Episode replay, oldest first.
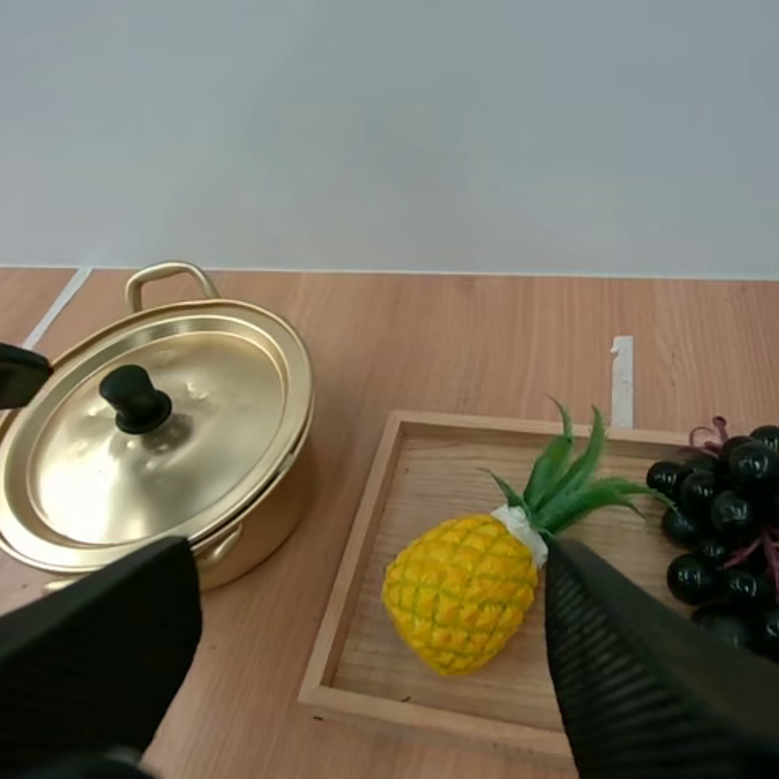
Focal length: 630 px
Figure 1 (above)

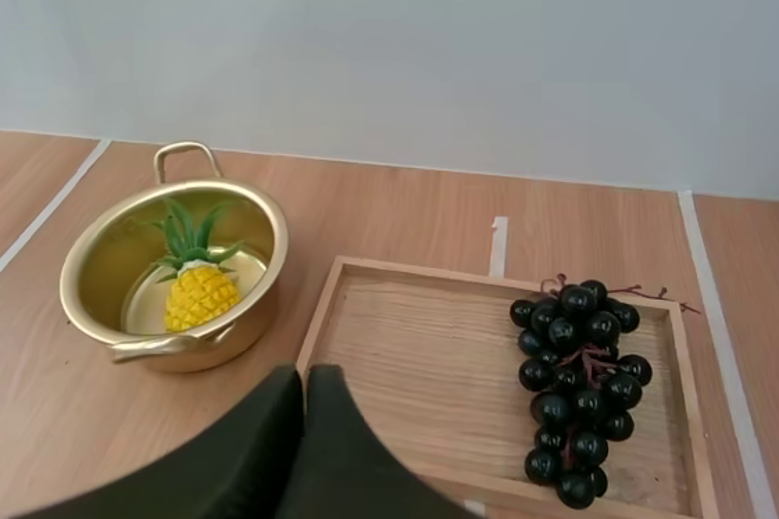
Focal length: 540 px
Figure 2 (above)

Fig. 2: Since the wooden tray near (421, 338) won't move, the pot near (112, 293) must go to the right in the image to meet it.
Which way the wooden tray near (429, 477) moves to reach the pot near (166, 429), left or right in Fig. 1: left.
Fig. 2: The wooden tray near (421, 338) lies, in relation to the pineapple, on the right side of it in the image.
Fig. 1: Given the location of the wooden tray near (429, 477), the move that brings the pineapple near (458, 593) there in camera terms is 1 centimeter left, 3 centimeters up and 10 centimeters forward.
